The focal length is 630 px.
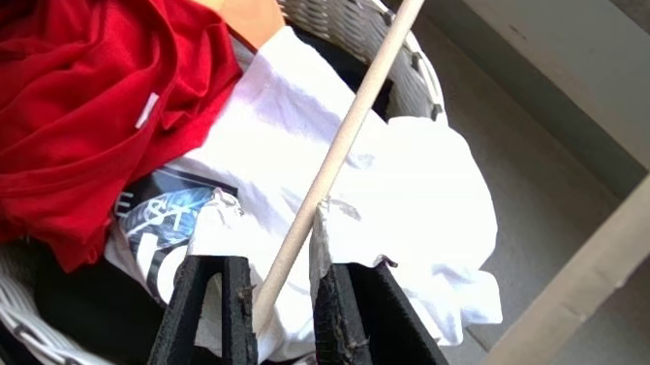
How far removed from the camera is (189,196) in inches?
13.91

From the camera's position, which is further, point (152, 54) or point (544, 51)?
point (544, 51)

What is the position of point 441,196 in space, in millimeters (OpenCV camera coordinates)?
(65, 9, 384)

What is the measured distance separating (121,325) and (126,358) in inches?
0.92

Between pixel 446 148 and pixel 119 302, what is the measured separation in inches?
9.44

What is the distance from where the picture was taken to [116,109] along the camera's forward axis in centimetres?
32.9

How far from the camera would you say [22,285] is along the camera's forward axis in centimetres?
43.1

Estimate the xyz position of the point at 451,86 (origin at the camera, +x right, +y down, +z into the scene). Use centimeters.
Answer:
(15.1, -11.6, 83.3)

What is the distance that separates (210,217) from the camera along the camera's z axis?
34.9 centimetres

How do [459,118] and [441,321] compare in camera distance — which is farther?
[459,118]

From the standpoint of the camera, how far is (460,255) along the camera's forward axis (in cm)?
37.5

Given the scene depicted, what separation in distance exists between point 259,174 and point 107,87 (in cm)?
9.6

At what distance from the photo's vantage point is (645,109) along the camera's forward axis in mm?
665

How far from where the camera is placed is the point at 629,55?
635mm

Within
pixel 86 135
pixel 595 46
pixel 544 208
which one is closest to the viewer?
pixel 86 135

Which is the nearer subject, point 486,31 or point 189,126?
point 189,126

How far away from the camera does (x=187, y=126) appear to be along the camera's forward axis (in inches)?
14.17

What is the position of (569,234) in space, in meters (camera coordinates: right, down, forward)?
(0.276, 0.062, 0.780)

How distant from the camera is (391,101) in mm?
505

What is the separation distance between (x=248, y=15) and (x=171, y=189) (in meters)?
0.165

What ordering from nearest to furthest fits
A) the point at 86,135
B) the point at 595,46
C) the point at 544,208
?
the point at 86,135 < the point at 595,46 < the point at 544,208

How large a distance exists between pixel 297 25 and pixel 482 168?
347mm
